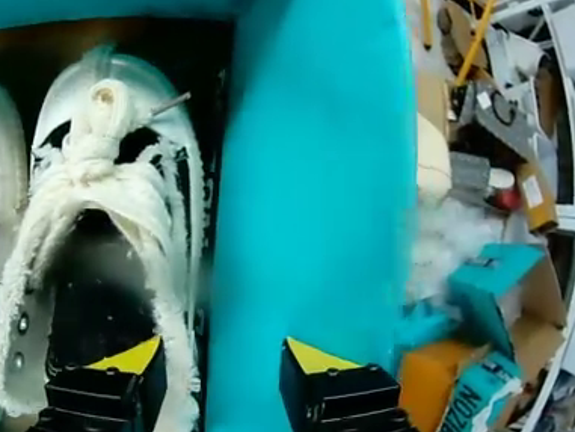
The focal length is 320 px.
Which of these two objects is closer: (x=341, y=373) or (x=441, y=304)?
(x=341, y=373)

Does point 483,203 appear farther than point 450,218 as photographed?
Yes

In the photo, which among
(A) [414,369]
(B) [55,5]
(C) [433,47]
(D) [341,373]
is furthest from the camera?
(C) [433,47]

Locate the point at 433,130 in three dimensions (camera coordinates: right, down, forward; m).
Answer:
(0.568, -0.321, 1.099)

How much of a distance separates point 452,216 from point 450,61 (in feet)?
2.90

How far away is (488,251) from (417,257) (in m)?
0.37

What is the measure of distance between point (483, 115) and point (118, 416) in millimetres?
1391

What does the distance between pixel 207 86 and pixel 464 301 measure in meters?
1.23

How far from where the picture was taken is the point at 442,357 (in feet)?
3.27

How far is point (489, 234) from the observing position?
1227mm

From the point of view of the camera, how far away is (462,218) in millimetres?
1191

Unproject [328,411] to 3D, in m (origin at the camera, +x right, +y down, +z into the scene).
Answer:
(0.013, 0.049, 0.071)

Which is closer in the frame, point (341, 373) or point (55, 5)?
point (341, 373)

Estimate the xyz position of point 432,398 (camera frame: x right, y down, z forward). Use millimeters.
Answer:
(530, 601, 888)

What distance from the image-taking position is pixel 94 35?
6.29 inches

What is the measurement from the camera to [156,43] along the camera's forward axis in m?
0.18

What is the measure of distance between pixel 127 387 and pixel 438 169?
113.0 cm

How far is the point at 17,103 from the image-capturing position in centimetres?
13.9

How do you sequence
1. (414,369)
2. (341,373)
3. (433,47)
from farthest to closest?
(433,47) > (414,369) > (341,373)

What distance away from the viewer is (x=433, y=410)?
0.86 m

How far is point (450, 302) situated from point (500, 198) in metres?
0.53

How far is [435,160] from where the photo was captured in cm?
102.8

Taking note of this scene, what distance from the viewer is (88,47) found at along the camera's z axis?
160mm
